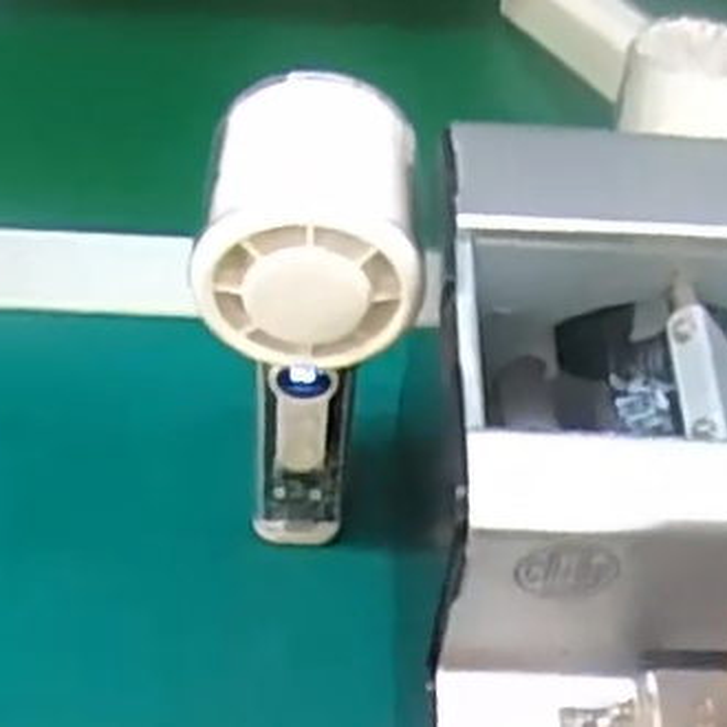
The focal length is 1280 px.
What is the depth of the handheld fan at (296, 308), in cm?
37.3
